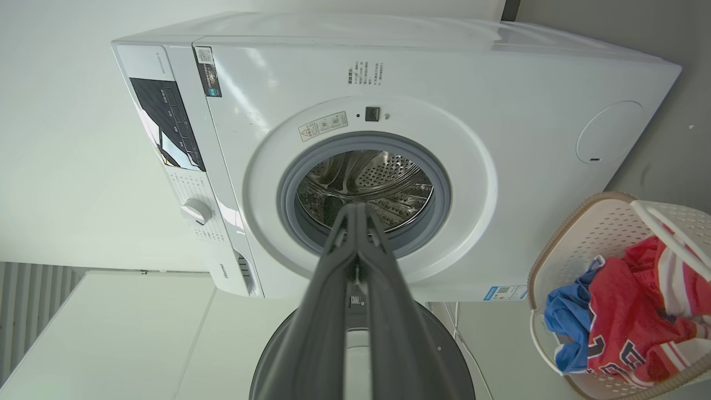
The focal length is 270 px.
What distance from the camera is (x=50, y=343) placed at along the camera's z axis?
1.24 metres

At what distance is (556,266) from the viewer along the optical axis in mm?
517

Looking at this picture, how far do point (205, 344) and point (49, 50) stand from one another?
1.30 meters

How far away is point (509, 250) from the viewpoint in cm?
60.5

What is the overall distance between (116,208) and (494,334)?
1.71 m

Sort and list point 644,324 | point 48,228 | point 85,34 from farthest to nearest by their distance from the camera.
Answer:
point 48,228
point 85,34
point 644,324

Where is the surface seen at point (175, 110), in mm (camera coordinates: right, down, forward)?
(-265, -128, 408)

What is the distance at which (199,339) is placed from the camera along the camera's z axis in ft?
4.30

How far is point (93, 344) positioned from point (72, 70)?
1.23m

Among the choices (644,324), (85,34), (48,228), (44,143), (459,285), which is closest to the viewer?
(644,324)

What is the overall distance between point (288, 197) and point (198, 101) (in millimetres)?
215

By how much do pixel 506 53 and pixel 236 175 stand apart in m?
0.45

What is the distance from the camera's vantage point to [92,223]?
4.418 feet

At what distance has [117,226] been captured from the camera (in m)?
1.36

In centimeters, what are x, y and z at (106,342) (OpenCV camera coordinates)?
(-118.1, 70.2, 126.8)

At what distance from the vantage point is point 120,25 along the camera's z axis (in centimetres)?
82.3

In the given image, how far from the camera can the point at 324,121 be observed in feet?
1.42

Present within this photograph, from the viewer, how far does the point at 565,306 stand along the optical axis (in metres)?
0.45

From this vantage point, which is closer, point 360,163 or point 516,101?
point 516,101

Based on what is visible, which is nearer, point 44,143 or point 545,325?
point 545,325

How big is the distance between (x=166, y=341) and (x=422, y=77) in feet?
5.25

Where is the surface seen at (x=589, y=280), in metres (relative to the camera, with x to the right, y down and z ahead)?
(0.406, 0.144, 0.458)

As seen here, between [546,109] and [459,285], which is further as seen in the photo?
[459,285]
